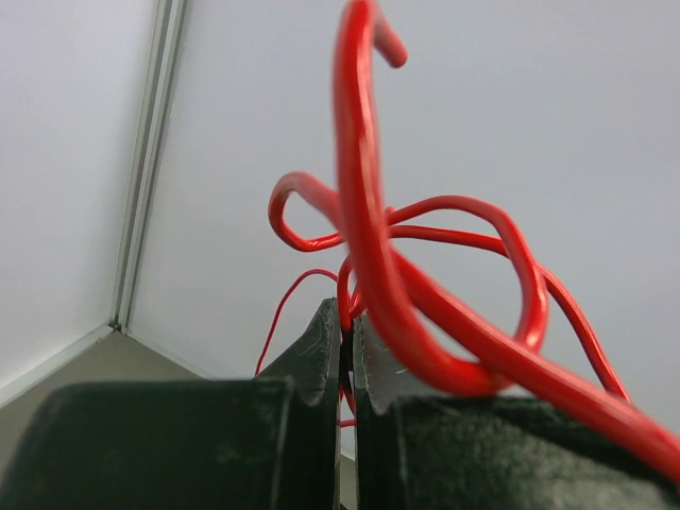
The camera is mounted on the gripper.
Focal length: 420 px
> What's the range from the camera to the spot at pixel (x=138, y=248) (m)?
The camera is separated from the spot at pixel (x=138, y=248) by 0.736 m.
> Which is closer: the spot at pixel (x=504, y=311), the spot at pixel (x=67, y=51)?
When the spot at pixel (x=504, y=311) and the spot at pixel (x=67, y=51) are compared by distance to the camera, the closer is the spot at pixel (x=67, y=51).
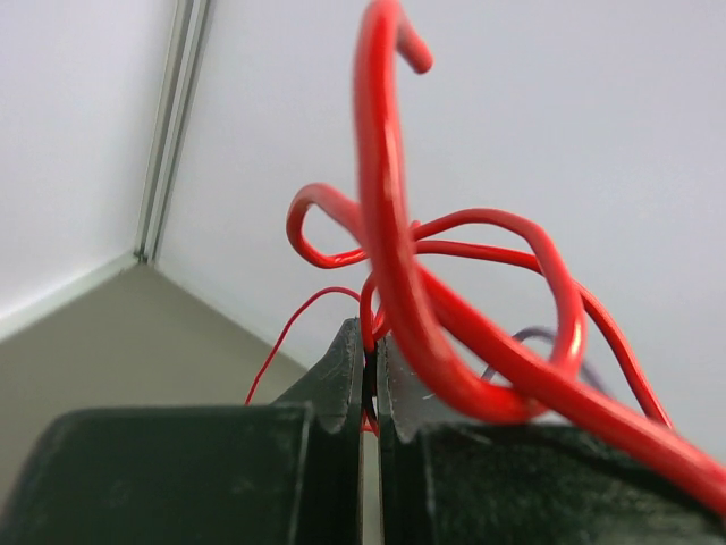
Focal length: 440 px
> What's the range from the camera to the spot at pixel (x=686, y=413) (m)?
The camera is separated from the spot at pixel (x=686, y=413) by 0.570 m.
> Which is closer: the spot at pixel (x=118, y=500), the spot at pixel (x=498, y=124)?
When the spot at pixel (x=118, y=500) and the spot at pixel (x=498, y=124) are compared by distance to the camera, the closer is the spot at pixel (x=118, y=500).
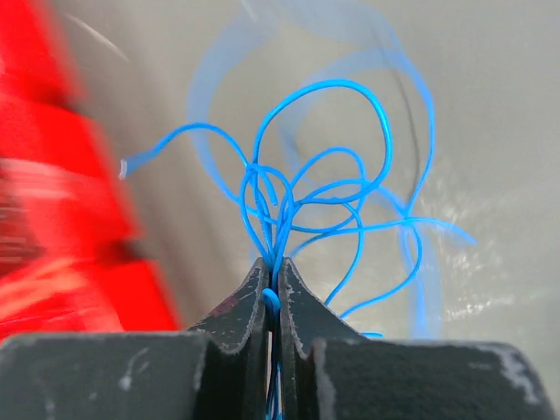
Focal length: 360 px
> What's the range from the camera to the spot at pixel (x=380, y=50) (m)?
The camera is separated from the spot at pixel (x=380, y=50) by 0.244 m.
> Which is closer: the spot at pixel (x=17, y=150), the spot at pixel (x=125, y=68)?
When the spot at pixel (x=17, y=150) and the spot at pixel (x=125, y=68) are compared by distance to the camera, the closer is the spot at pixel (x=17, y=150).
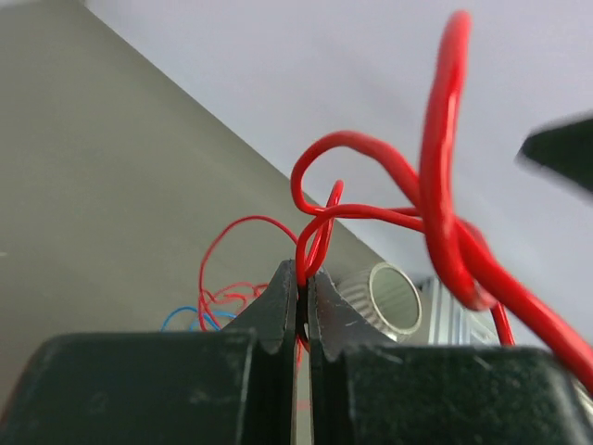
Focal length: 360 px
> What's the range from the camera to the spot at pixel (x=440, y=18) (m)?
The camera is separated from the spot at pixel (x=440, y=18) by 0.402 m.
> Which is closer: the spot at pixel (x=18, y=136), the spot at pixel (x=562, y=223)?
When the spot at pixel (x=18, y=136) and the spot at pixel (x=562, y=223) are compared by distance to the camera, the closer is the spot at pixel (x=18, y=136).
